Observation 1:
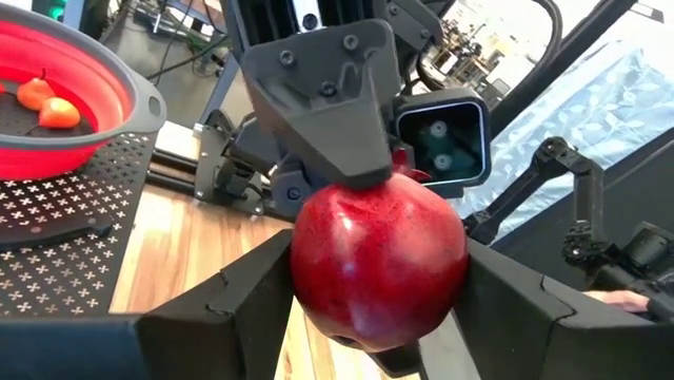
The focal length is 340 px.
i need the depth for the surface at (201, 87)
7 ft.

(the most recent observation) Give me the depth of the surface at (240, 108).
7 ft.

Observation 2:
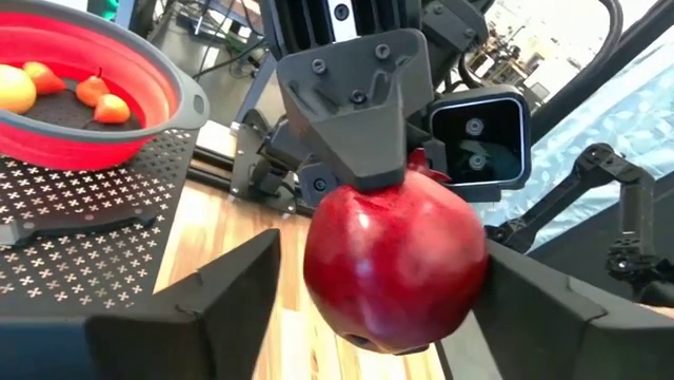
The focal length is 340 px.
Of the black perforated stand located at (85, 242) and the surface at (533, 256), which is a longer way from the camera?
The surface at (533, 256).

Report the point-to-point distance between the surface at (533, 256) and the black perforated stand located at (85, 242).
8 ft.

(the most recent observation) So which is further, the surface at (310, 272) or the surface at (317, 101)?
The surface at (317, 101).

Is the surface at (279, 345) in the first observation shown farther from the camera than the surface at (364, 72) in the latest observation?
No.

